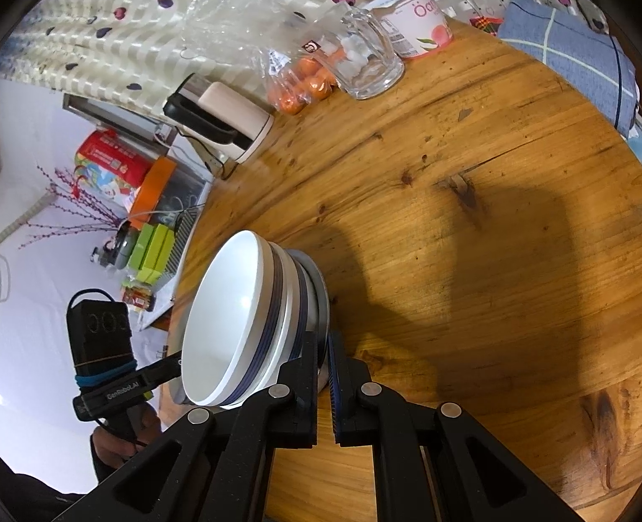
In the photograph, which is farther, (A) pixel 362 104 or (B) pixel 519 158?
(A) pixel 362 104

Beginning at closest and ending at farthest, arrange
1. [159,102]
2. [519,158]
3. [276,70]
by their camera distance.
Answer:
[519,158] < [276,70] < [159,102]

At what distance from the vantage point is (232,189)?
51.8 centimetres

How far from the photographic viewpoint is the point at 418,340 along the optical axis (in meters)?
0.128

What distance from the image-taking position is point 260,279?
11.3 cm

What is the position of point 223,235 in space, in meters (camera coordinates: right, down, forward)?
(-0.176, -0.047, 0.438)

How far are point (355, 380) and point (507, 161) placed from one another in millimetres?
152

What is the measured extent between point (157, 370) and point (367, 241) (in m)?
0.190

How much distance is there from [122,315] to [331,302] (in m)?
0.235

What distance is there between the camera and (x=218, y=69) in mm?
451

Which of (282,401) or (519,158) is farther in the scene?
(519,158)

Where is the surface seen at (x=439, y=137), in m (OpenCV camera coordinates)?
(0.092, -0.097, 0.169)

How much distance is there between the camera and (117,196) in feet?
2.256

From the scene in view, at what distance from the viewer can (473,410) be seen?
90mm

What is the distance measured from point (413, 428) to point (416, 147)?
0.194 metres

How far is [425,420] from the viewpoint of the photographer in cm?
6.3

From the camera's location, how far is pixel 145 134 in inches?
28.52

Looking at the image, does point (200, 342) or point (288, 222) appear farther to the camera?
point (288, 222)

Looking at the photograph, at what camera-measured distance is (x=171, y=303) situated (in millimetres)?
637

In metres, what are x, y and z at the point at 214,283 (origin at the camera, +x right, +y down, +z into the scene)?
(-0.081, 0.017, 0.184)

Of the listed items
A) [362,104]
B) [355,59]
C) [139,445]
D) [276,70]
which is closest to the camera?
[139,445]

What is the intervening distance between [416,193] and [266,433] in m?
0.166

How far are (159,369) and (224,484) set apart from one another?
0.167m
